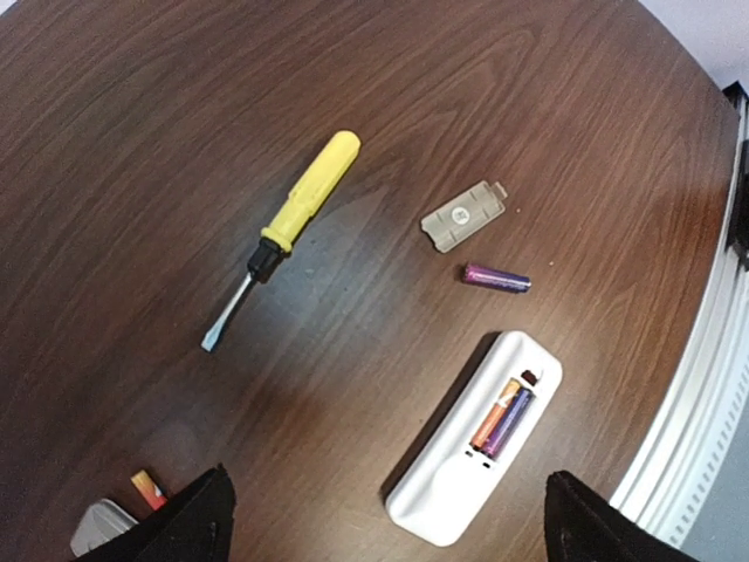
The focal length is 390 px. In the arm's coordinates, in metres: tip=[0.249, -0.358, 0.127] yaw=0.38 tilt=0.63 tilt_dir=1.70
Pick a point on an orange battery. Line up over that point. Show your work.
Orange battery: at (503, 403)
Spot straight below the gripper: (349, 426)
Gap right in the picture ≈ 0.085 m
Gap up in the picture ≈ 0.012 m
Picture right, in the arm's axes = (cos(yaw), sin(yaw)) = (cos(0.38), sin(0.38)) = (0.929, 0.371)
Picture up, in the arm's axes = (-sin(yaw), cos(yaw)) = (-0.371, 0.929)
Move = gap right * picture right + gap up * picture up = 0.085 * (0.929, 0.371) + 0.012 * (-0.371, 0.929) = (0.075, 0.043) m
Goal = tip + move = (0.249, -0.358) + (0.075, 0.043) = (0.324, -0.315) m
Distance to move = sqrt(0.075^2 + 0.043^2) = 0.086 m
Lined up to begin with (within 0.02 m)? 0.086 >= 0.02, so no
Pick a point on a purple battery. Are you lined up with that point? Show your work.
Purple battery: at (480, 275)
Spot straight below the gripper: (349, 426)
Gap right in the picture ≈ 0.076 m
Gap up in the picture ≈ 0.087 m
Picture right, in the arm's axes = (cos(yaw), sin(yaw)) = (cos(0.38), sin(0.38)) = (0.929, 0.371)
Picture up, in the arm's axes = (-sin(yaw), cos(yaw)) = (-0.371, 0.929)
Move = gap right * picture right + gap up * picture up = 0.076 * (0.929, 0.371) + 0.087 * (-0.371, 0.929) = (0.038, 0.109) m
Goal = tip + move = (0.249, -0.358) + (0.038, 0.109) = (0.287, -0.249) m
Distance to move = sqrt(0.038^2 + 0.109^2) = 0.115 m
Lined up (within 0.02 m)? 0.115 >= 0.02, so no
